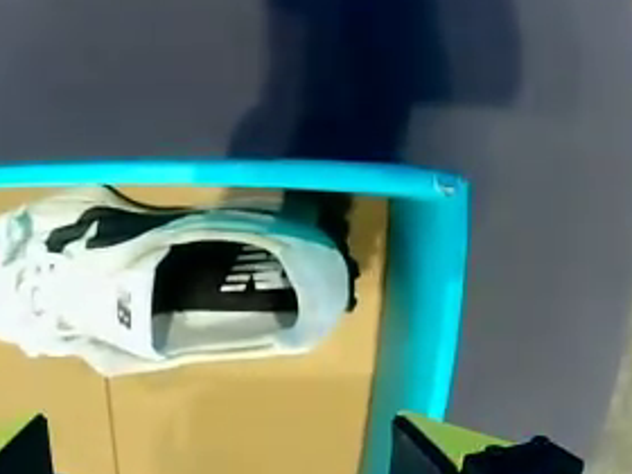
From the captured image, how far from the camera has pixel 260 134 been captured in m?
0.323

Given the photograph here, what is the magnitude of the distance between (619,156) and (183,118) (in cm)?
34.7

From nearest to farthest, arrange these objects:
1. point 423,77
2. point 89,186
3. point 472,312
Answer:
point 89,186 → point 423,77 → point 472,312

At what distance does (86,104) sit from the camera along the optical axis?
1.032ft

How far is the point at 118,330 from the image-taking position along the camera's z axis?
0.220m

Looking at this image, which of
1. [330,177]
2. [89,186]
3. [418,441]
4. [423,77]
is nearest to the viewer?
[418,441]

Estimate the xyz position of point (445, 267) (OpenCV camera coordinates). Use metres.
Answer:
(0.056, 0.013, 0.201)

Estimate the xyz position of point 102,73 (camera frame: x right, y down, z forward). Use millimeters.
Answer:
(-153, -122, 311)

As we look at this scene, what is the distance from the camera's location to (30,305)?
24.5 centimetres

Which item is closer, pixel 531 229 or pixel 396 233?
pixel 396 233

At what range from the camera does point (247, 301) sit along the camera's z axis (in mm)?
292

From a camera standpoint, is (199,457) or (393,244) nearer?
(393,244)

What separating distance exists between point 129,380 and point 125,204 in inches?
5.62

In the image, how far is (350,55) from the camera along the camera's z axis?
317 millimetres

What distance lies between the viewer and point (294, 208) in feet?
0.989

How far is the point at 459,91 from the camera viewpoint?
32.3 centimetres

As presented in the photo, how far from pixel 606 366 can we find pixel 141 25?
0.477 meters

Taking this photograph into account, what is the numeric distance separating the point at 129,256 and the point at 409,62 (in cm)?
22.8

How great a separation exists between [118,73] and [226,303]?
0.184 m

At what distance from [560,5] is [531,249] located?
0.194 meters

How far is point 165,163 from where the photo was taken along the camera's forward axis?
0.619 ft

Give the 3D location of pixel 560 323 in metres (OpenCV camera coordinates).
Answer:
(0.206, 0.069, 0.355)

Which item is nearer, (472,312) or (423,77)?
(423,77)
